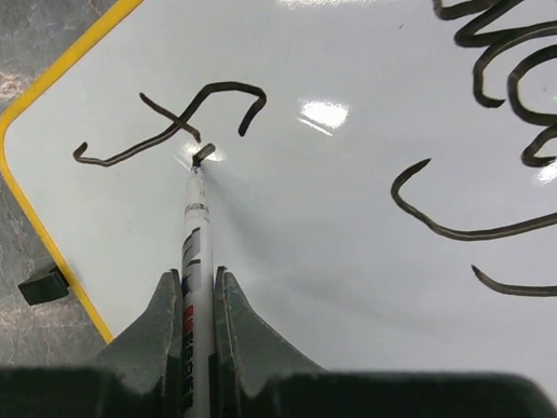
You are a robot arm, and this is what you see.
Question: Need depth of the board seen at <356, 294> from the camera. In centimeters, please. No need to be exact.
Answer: Roughly 18cm.

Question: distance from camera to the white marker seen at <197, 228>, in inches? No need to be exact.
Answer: Roughly 6in.

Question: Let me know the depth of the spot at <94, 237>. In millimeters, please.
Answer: Roughly 207mm.

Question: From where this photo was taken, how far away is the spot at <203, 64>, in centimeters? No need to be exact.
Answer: Roughly 16cm.

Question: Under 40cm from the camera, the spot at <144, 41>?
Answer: Yes.

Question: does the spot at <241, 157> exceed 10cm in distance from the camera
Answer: Yes.

